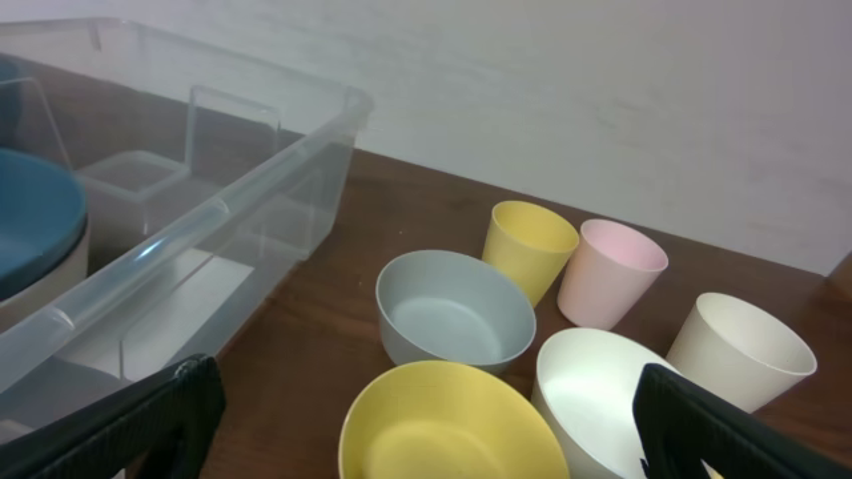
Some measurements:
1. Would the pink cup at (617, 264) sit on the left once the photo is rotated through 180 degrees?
yes
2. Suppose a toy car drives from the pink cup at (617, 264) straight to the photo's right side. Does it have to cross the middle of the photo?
no
